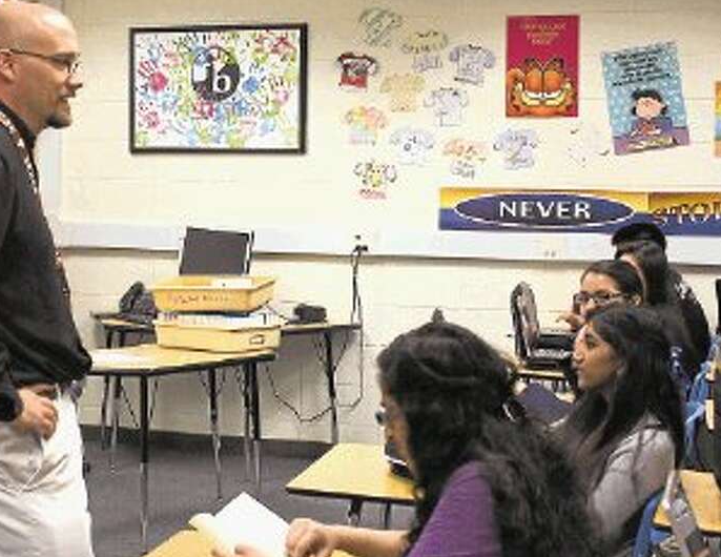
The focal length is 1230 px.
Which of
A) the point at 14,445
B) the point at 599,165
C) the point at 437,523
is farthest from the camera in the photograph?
the point at 599,165

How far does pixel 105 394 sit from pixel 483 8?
2953 mm

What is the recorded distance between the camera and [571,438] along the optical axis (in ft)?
9.28

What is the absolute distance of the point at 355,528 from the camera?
234 centimetres

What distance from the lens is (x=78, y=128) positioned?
700cm

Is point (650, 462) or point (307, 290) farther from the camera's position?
point (307, 290)

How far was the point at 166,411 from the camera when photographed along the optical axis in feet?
22.8

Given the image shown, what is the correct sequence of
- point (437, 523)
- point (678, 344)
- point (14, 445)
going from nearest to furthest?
point (437, 523), point (14, 445), point (678, 344)

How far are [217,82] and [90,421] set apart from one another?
207 centimetres

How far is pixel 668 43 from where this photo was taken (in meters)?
6.17

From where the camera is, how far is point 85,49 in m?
6.95

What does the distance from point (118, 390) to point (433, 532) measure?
16.9 ft

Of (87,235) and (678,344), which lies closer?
(678,344)

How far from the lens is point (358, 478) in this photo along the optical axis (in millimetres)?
3054

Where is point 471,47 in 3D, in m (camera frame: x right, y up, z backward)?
(0.57, 1.19, -6.39)

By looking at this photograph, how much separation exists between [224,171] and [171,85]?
560 mm

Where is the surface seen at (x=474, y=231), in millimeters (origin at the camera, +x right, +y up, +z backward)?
(592, 243, -6399)

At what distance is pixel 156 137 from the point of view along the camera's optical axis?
6857 millimetres

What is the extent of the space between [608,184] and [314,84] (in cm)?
164

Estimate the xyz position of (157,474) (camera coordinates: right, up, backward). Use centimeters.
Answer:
(-102, -98, -613)

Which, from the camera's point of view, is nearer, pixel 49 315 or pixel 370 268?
pixel 49 315

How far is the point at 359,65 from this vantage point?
6.53 m

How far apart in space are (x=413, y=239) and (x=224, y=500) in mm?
1745
